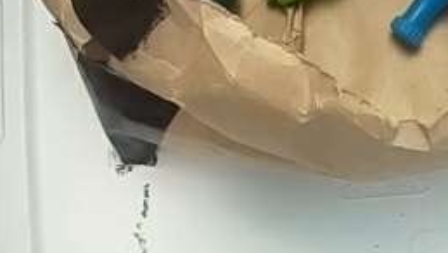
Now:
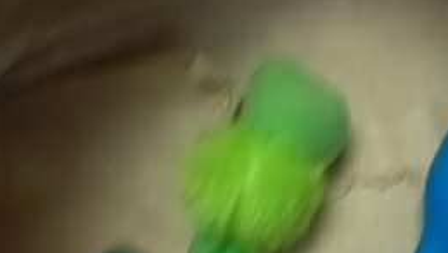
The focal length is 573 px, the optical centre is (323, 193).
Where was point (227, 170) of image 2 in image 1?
out of view
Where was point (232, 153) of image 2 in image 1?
out of view
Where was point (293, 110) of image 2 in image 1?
out of view
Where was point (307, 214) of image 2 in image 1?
out of view
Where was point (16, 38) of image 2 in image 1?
out of view
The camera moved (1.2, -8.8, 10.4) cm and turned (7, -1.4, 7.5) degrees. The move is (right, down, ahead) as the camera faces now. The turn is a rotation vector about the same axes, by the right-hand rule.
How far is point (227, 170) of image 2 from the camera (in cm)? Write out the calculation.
In image 1: out of view, so can't triangulate
Estimated depth: about 17.3 cm
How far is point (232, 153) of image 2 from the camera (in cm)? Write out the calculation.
In image 1: out of view, so can't triangulate
Estimated depth: about 17.4 cm
